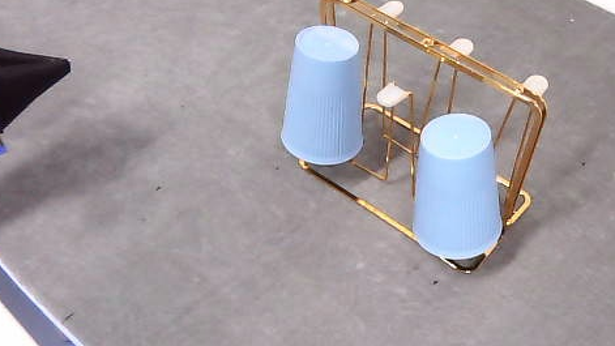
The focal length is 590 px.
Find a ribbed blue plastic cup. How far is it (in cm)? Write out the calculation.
Pixel: (323, 119)
Edges: (321, 25), (321, 163)
Span in the image = 163 - 25 = 138 px
Real span ≈ 11.9 cm
Distance from the camera = focal length × real span / span in the image = 590 × 11.9 / 138 = 50.9 cm
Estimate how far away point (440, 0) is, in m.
0.808
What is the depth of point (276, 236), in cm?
57.5
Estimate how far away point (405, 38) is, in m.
0.522
